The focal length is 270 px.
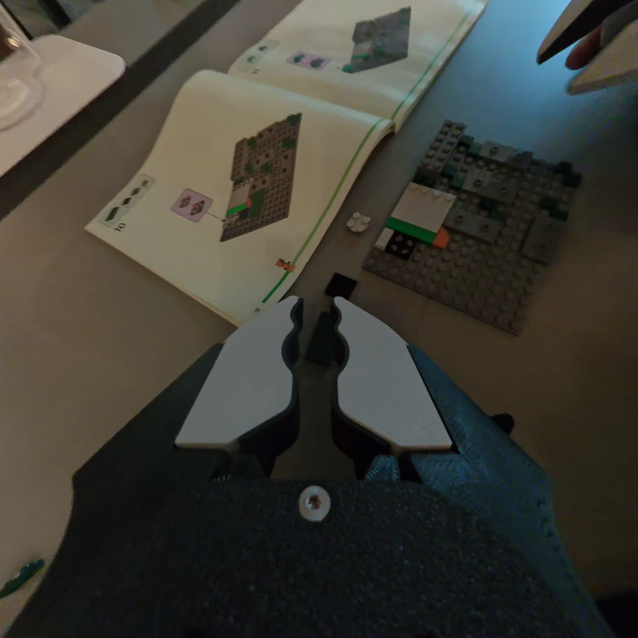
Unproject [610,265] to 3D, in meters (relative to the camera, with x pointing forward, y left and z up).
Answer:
(0.159, -0.173, 0.032)

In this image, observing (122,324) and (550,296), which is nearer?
(550,296)

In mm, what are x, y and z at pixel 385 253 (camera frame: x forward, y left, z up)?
(177, -44, 43)

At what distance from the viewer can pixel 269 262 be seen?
184 millimetres

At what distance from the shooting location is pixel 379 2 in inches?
10.68

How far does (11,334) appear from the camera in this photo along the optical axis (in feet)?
0.619

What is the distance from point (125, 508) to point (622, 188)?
292mm

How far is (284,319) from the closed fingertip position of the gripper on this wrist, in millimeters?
40

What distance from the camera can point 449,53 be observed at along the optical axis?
23.2 centimetres

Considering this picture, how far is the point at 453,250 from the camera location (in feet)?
0.557

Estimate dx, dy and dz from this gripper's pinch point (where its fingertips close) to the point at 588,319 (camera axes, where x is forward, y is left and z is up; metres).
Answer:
(0.006, -0.152, -0.010)

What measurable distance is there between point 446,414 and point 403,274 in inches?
4.47

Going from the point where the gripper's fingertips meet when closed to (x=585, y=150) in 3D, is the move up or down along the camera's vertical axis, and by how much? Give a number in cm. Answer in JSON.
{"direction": "up", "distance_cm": 10.9}

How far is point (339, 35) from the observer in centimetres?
25.9

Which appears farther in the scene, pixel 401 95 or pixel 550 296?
pixel 401 95

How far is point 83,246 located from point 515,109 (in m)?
0.352

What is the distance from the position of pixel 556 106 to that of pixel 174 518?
324mm

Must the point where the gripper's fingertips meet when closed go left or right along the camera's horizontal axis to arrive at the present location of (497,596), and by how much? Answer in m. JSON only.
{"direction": "right", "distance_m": 0.028}

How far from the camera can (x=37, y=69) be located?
0.978 ft

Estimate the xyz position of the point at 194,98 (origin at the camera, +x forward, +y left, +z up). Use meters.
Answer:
(0.224, 0.104, 0.184)

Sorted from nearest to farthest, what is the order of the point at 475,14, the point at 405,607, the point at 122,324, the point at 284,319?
the point at 405,607 < the point at 284,319 < the point at 122,324 < the point at 475,14

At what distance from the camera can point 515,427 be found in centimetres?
13.7

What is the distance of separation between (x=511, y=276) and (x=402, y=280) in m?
0.064

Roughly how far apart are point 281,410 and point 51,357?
0.660 feet

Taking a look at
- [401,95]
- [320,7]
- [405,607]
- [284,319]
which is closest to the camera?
[405,607]

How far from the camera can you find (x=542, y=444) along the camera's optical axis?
133mm

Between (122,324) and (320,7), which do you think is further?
(320,7)
